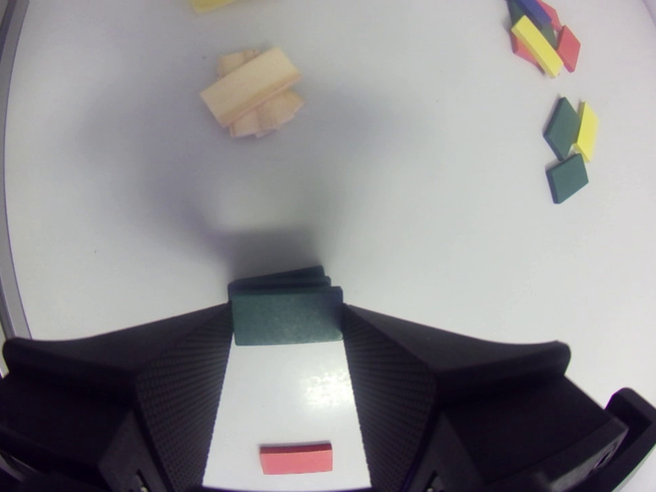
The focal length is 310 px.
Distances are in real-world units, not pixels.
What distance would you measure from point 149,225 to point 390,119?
0.126m

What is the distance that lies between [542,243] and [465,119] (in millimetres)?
90

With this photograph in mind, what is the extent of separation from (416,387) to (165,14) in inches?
7.82

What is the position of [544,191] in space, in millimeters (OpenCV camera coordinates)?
(135, -31, 157)

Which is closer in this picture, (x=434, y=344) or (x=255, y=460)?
(x=434, y=344)

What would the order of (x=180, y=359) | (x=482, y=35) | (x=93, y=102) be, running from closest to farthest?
(x=180, y=359) < (x=93, y=102) < (x=482, y=35)

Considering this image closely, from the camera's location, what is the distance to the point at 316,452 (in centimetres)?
15.2

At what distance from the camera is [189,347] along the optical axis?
8.3 centimetres

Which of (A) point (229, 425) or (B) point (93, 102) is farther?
(A) point (229, 425)

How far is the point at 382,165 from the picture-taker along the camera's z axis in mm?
142

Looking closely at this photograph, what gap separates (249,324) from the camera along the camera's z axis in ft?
0.446

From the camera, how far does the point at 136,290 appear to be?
134 mm

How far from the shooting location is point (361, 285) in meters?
0.148

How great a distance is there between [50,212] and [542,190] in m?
0.289

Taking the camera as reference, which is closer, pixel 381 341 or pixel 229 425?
pixel 381 341

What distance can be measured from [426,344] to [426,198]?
86 millimetres

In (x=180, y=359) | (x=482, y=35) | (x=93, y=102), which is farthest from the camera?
(x=482, y=35)

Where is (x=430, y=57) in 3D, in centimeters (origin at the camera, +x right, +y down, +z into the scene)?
(5.8, -9.9, 13.9)

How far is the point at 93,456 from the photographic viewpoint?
33 mm

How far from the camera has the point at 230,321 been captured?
13.4cm

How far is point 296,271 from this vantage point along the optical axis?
142 mm

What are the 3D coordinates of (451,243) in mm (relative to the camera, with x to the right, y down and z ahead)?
(63, -1, 152)

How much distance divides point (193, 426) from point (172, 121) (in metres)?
0.132
